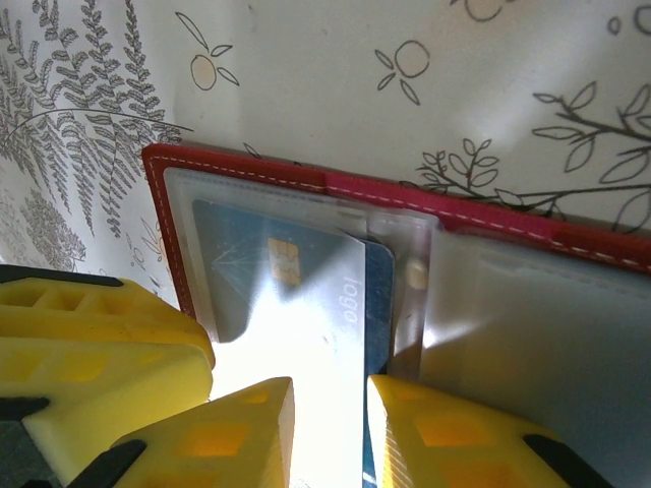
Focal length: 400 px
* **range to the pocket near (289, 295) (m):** 0.099
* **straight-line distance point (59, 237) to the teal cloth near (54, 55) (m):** teal cloth not visible
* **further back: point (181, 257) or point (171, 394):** point (181, 257)
